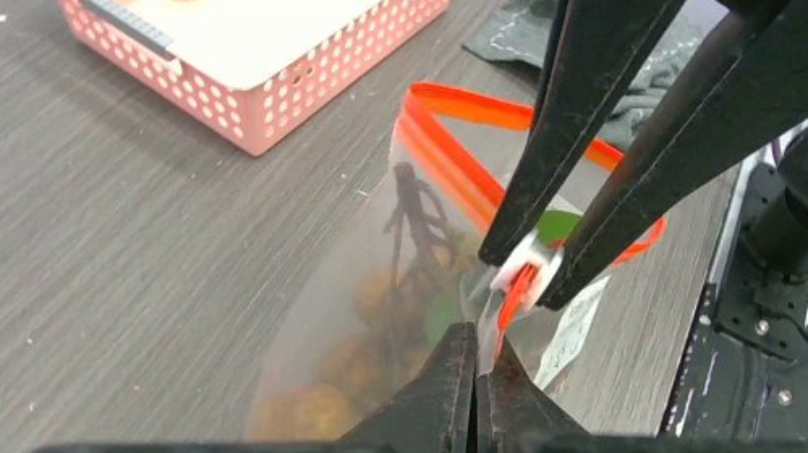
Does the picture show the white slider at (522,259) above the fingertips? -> yes
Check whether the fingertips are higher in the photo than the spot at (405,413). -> yes
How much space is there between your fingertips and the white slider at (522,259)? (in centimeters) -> 3.1
